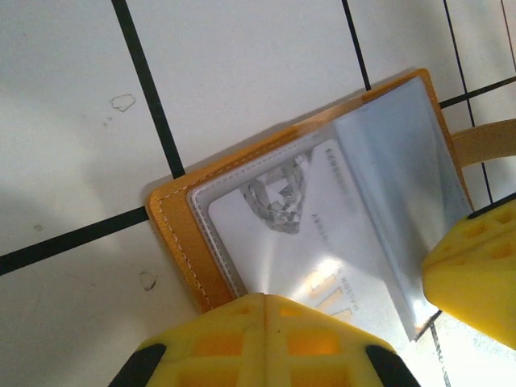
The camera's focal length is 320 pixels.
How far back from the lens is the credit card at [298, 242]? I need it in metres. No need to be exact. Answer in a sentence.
It's roughly 0.10 meters from the lens.
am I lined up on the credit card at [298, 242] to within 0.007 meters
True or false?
false
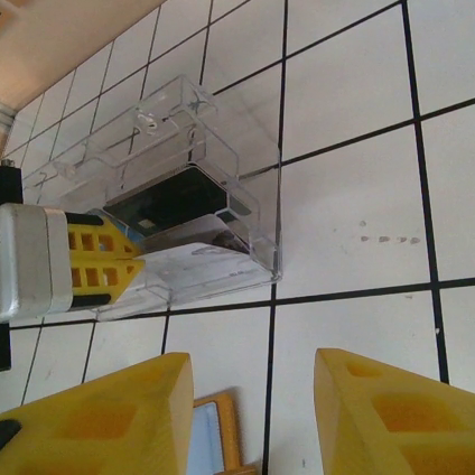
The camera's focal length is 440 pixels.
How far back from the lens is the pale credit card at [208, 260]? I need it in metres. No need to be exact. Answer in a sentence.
It's roughly 0.29 meters from the lens.
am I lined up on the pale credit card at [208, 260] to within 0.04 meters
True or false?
false
